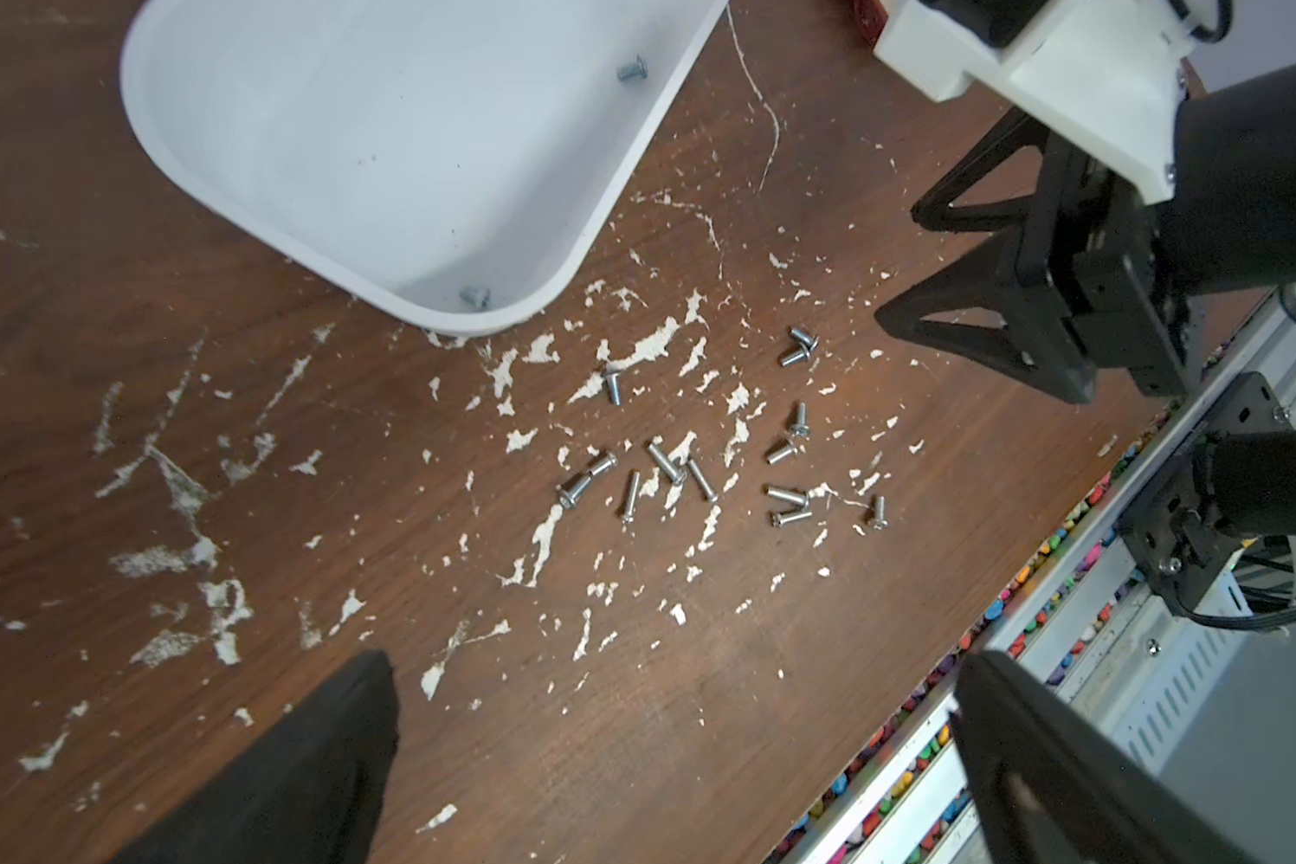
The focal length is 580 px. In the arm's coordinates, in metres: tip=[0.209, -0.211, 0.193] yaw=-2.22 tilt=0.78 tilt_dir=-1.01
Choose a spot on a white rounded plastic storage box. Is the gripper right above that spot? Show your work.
White rounded plastic storage box: pixel (370, 85)
Spot straight below the gripper: (536, 574)
Error right in the picture ≈ -0.087 m
Error up in the picture ≈ 0.207 m
Picture right, in the arm's axes = (cos(yaw), sin(yaw)) = (cos(-2.22), sin(-2.22)) = (-0.605, -0.797)
Picture up, in the arm's axes = (-sin(yaw), cos(yaw)) = (0.797, -0.605)
Move = error right × picture right + error up × picture up = -0.087 × (-0.605, -0.797) + 0.207 × (0.797, -0.605) = (0.218, -0.056) m
Goal = tip + move = (0.209, -0.211) + (0.218, -0.056) = (0.427, -0.267) m
Length of the move = √(0.218² + (-0.056)²) = 0.225 m
Lined up (within 0.02 m)? 0.225 ≥ 0.02, so no
